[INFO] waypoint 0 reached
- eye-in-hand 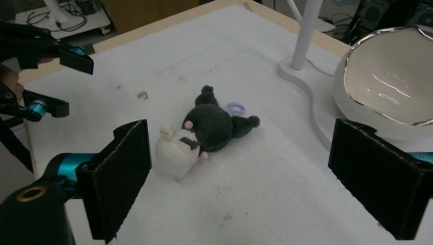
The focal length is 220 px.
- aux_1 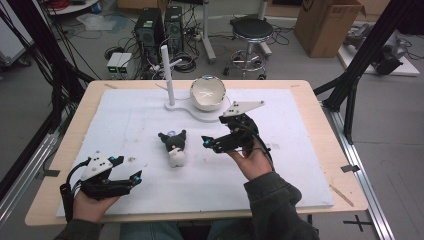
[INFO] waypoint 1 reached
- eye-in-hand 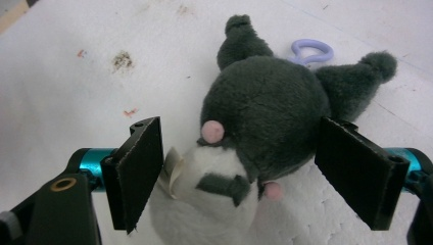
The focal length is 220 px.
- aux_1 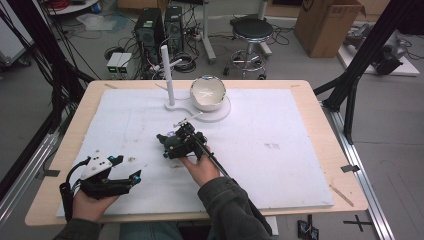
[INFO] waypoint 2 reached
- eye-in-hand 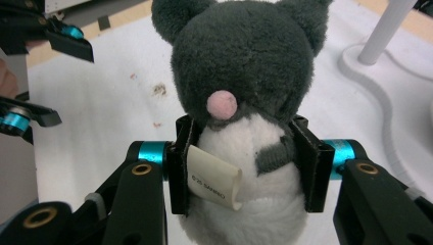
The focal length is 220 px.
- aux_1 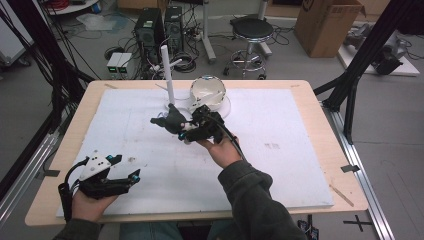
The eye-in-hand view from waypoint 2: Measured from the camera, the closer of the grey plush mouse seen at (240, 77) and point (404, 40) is the grey plush mouse seen at (240, 77).
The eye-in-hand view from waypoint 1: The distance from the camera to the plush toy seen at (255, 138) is 3.2 inches.
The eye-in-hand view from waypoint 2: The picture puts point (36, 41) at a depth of 8.4 inches.
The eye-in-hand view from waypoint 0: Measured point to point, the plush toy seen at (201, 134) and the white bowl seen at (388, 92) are 10.3 inches apart.
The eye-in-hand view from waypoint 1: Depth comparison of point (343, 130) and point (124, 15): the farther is point (124, 15).
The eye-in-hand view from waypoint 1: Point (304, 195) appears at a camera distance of 4.8 inches.
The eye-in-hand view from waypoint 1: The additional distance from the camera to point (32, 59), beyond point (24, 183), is 2.3 inches.
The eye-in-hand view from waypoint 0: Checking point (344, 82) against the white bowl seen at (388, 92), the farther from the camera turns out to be the white bowl seen at (388, 92).
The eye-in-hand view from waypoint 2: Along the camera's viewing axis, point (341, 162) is 3.1 inches out.
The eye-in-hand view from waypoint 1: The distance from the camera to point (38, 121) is 7.7 inches.
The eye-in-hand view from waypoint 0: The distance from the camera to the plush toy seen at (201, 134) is 10.0 inches.
